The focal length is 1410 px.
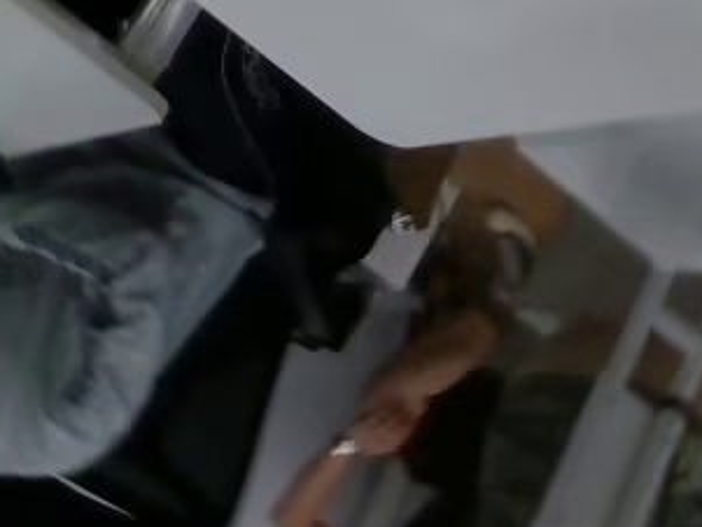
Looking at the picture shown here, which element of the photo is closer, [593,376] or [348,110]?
[348,110]

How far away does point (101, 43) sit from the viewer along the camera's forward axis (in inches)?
50.25

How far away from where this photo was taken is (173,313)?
6.499 feet

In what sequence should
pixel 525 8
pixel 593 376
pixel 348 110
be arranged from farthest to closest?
pixel 593 376 → pixel 348 110 → pixel 525 8

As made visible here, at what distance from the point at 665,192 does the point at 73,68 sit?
563mm

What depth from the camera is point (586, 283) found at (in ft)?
5.929

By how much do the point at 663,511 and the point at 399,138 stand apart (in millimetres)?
904

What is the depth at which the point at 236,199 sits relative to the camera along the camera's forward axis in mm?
1994

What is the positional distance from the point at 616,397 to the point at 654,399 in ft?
0.138

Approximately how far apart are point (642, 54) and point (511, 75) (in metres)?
0.093

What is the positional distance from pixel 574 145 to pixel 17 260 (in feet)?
3.116

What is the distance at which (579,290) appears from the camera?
1.822 metres

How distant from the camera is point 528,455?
1.741 meters

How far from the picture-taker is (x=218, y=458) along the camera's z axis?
2.311 metres

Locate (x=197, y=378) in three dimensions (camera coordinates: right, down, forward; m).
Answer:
(-0.248, 0.186, 2.292)

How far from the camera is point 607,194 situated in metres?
1.386

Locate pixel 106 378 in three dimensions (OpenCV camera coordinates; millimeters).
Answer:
(-342, 161, 1989)

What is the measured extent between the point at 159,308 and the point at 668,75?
139.8cm

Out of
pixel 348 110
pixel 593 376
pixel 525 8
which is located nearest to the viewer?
pixel 525 8

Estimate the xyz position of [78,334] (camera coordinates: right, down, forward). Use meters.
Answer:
(-0.380, 0.099, 1.981)

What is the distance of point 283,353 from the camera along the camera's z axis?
2360 mm
